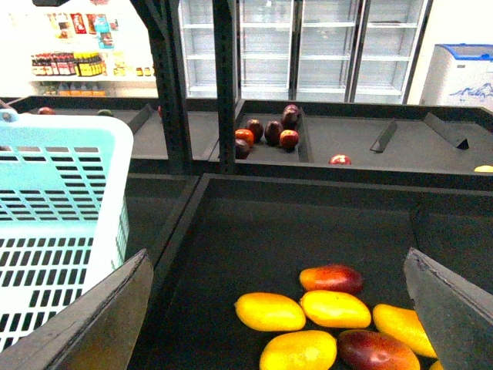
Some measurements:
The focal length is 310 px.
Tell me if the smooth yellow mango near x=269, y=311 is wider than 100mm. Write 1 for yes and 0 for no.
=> 0
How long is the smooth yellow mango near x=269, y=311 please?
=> It's about 117mm long.
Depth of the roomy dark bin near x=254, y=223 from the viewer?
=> About 793mm.
